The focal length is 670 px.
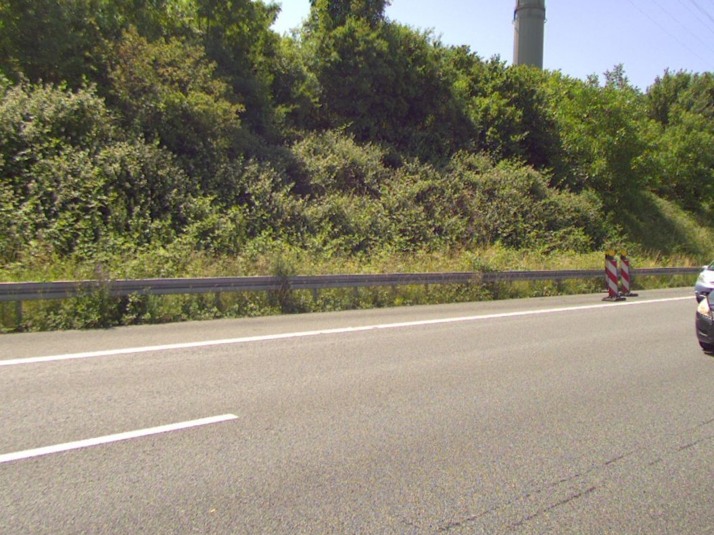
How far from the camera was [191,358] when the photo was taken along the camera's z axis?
8643 mm

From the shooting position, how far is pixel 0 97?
1794 cm

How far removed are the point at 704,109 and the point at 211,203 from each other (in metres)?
49.8

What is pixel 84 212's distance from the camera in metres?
16.1

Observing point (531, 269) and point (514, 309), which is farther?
point (531, 269)

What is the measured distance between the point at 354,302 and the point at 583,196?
1896cm

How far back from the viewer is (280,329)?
11747 mm

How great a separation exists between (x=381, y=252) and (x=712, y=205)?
39.9 m

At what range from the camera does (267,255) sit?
18.1 meters

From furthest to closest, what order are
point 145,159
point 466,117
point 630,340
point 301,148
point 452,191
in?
point 466,117
point 452,191
point 301,148
point 145,159
point 630,340

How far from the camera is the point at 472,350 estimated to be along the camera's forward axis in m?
9.74

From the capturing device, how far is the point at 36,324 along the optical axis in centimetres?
1146

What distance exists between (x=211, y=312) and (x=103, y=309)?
2274 mm

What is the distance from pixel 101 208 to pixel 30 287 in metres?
5.29

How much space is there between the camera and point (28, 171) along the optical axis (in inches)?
669

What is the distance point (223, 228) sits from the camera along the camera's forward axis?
1722cm

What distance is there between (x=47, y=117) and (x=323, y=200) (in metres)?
8.64

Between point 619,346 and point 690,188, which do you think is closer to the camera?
point 619,346

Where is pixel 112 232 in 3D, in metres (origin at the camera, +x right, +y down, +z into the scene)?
(-5.85, -0.81, 15.89)

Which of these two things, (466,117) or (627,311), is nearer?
(627,311)

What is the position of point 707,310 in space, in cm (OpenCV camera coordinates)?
(510, 60, 995)

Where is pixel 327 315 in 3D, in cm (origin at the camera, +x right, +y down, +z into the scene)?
(-63, 97, 1445)

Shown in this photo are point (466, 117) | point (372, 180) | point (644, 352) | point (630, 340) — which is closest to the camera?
point (644, 352)
